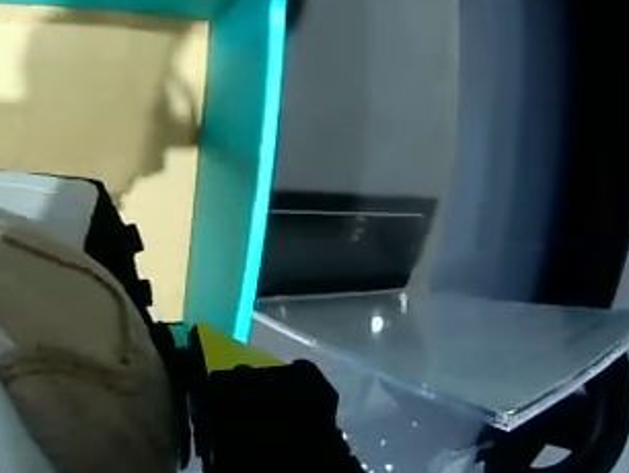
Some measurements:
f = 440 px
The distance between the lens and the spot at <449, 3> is 42.6 cm.
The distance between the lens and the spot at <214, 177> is 30.0 cm.
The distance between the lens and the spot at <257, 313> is 36.1 cm.
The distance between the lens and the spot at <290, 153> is 38.4 cm.
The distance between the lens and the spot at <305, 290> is 43.7 cm.
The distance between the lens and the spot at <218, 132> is 29.3 cm.
